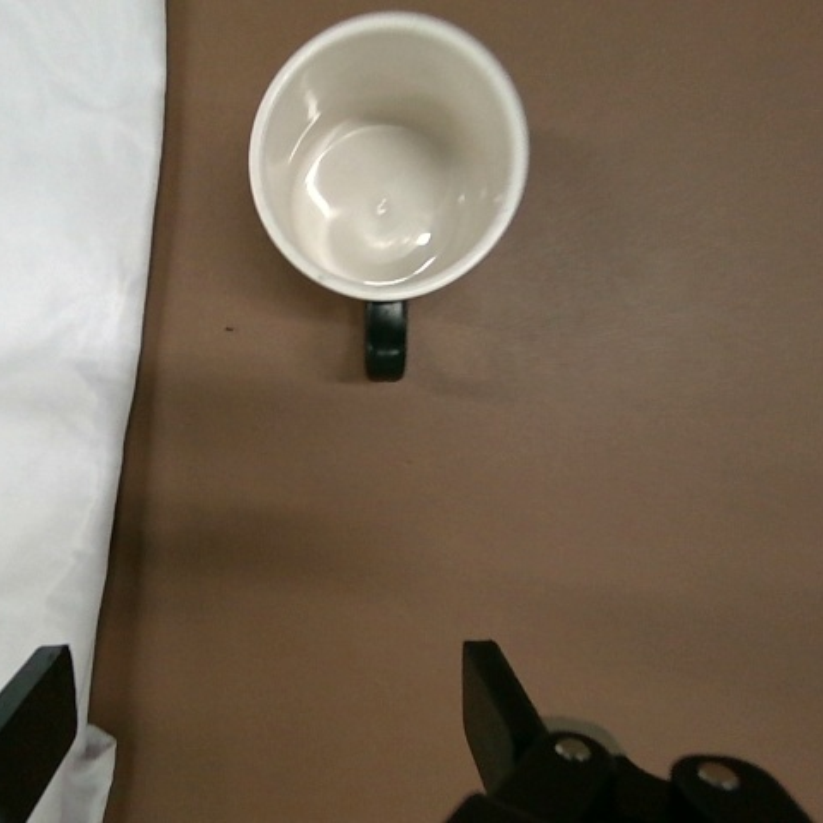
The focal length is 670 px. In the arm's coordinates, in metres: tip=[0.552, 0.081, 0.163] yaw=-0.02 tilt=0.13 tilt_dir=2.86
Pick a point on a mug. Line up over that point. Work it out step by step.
Mug: at (386, 189)
Going straight down, the gripper lands at: (329, 511)
Error right in the image ≈ 0.028 m
Error up in the image ≈ 0.150 m
Image right, in the arm's axes = (cos(yaw), sin(yaw)) = (cos(-0.02), sin(-0.02)) = (1.000, -0.020)
Image up, in the arm's axes = (-sin(yaw), cos(yaw)) = (0.020, 1.000)
Move = error right × image right + error up × image up = 0.028 × (1.000, -0.020) + 0.150 × (0.020, 1.000) = (0.031, 0.149) m
Goal = tip + move = (0.552, 0.081) + (0.031, 0.149) = (0.583, 0.230) m
Distance to move = √(0.031² + 0.149²) = 0.152 m
Lined up already (within 0.02 m)? 0.152 ≥ 0.02, so no
